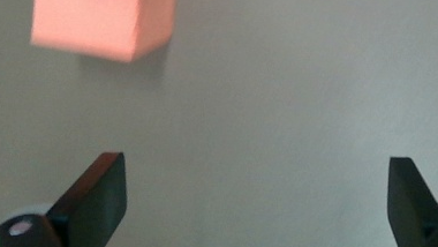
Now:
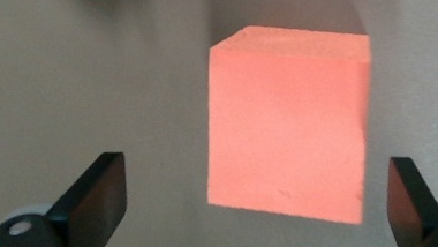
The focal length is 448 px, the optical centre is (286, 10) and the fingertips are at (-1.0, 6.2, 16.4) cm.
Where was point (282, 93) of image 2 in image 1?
out of view
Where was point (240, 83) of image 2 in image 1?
out of view
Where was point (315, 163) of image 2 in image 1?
[105, 13]
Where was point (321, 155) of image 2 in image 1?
[109, 8]
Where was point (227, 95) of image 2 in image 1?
out of view
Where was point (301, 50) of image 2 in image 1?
out of view
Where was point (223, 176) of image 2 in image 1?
[43, 20]
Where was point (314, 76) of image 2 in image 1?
out of view
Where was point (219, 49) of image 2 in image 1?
out of view
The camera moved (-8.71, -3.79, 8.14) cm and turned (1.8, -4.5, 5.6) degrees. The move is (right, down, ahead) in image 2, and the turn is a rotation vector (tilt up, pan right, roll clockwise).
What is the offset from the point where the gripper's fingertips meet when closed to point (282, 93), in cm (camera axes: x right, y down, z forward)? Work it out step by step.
Match in image 1: out of view, so can't triangulate
Depth: about 16.2 cm
Right of the camera = (x - centre x) * depth / focal length = (282 - 286) * 16.2 / 448 = -0.1 cm
Down from the camera = (y - centre y) * depth / focal length = (93 - 10) * 16.2 / 448 = 3.0 cm
Offset = (right, down, depth) - fingertips = (-0.1, 3.0, 16.2) - (-1.0, 6.2, 16.4) = (0.9, -3.2, -0.2) cm
Between the fingers? no
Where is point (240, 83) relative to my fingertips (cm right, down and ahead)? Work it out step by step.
Match in image 1: out of view, so can't triangulate
Depth: about 16.4 cm
Right of the camera = (x - centre x) * depth / focal length = (240 - 286) * 16.4 / 448 = -1.7 cm
Down from the camera = (y - centre y) * depth / focal length = (83 - 10) * 16.4 / 448 = 2.7 cm
Offset = (right, down, depth) - fingertips = (-1.7, 2.7, 16.4) - (-1.0, 6.2, 16.4) = (-0.7, -3.5, 0.0) cm
Between the fingers? no
